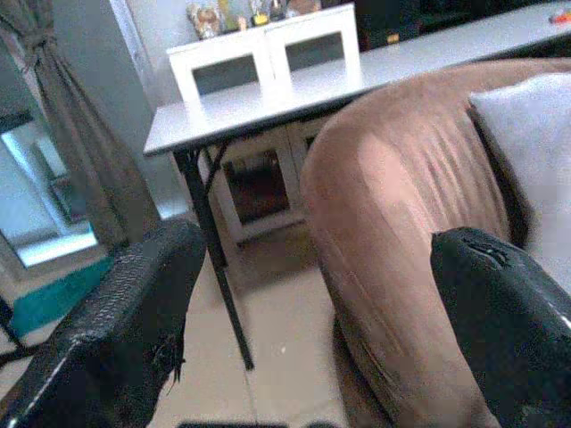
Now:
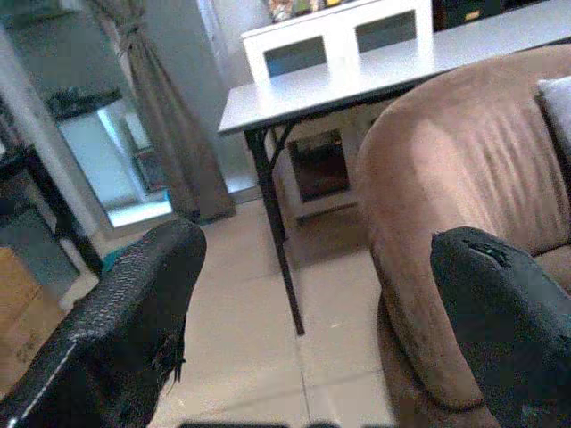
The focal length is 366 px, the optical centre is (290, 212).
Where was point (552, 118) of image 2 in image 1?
[485, 131]
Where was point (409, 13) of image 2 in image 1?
[335, 34]
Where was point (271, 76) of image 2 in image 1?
[201, 94]
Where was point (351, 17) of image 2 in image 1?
[281, 36]
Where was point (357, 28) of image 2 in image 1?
[287, 47]
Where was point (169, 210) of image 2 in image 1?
[94, 242]
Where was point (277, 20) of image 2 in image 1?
[204, 37]
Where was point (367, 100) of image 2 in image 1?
[301, 117]
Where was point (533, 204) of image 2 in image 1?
[477, 215]
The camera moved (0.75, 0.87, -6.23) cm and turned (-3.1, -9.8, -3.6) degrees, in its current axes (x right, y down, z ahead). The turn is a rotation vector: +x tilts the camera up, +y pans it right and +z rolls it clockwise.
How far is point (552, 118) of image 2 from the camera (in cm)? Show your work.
Same point in image 1: (485, 131)
Lens distortion: small
Corrected for the turn = (485, 131) rotated by (3.1, 9.8, 3.6) degrees = (584, 115)
Shift in x = 584 - 552 = 32 px
Pixels from centre = 584 - 290 = 294 px
Depth = (focal length * move right - pixels from centre * move ahead) / shift = (366 * 0.75 - 294 * (-6.23)) / 32 = (274.5 - (-1831.62)) / 32 = 2106.12 / 32 = 65.8 cm
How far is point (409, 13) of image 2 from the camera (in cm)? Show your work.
Same point in image 1: (335, 34)
Lens distortion: small
Corrected for the turn = (335, 34) rotated by (3.1, 9.8, 3.6) degrees = (416, 6)
Shift in x = 416 - 409 = 7 px, too small to triangulate
Depth ≈ 130.8 cm
